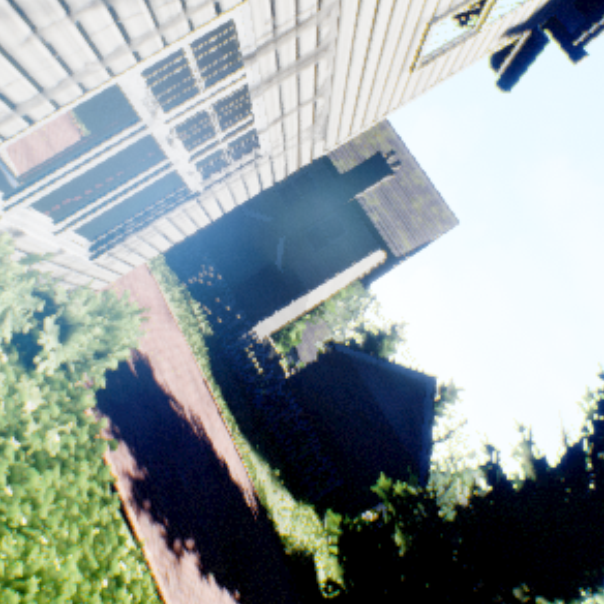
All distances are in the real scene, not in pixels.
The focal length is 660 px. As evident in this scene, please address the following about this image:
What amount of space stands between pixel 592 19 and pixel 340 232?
60.8ft

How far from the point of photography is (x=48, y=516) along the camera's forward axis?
4605mm

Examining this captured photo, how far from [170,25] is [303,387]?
874 inches

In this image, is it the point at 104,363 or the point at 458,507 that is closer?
the point at 104,363

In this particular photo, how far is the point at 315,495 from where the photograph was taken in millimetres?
21907

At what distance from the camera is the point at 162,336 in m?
15.0

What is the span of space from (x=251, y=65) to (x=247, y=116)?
6.09 ft

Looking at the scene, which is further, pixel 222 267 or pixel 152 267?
pixel 222 267

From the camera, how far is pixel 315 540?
70.9ft

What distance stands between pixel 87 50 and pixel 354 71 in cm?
299

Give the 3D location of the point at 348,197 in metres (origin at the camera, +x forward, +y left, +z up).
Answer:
(24.88, -1.71, 4.08)

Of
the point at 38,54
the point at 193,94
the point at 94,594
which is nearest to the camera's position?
the point at 38,54

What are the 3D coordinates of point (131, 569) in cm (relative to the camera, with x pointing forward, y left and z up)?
(701, 174, -262)

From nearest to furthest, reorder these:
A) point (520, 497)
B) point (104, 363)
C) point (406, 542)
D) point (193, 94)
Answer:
point (104, 363) → point (193, 94) → point (520, 497) → point (406, 542)

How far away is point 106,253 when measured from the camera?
6.20 metres

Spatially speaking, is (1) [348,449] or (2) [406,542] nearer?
(2) [406,542]

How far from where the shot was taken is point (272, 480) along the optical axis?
805 inches

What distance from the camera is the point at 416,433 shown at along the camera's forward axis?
81.7 feet

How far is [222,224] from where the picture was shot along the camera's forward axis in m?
25.4

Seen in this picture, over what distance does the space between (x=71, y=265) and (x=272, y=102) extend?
244 cm

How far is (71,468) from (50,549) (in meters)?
0.65

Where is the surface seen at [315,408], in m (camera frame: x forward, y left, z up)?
(24.95, -0.40, -3.67)

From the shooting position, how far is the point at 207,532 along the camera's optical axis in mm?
11123
